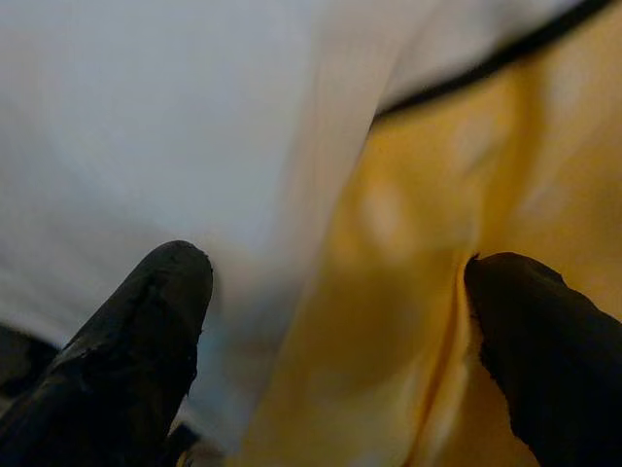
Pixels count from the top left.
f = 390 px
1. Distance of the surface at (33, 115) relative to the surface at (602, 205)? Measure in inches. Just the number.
5.6
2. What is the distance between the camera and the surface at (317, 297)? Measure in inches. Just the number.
4.2
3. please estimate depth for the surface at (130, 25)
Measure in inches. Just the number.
3.9
